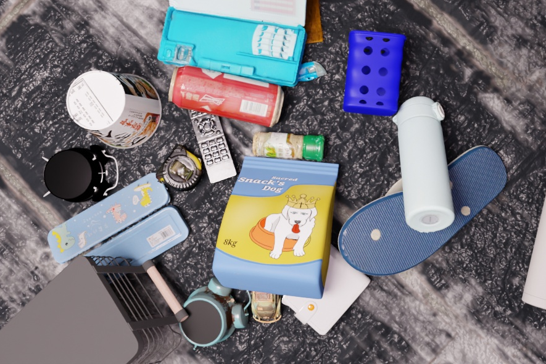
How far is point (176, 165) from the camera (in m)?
0.871
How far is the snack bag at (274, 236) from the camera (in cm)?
84.4
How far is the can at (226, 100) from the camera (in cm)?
87.0
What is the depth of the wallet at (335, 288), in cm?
87.2
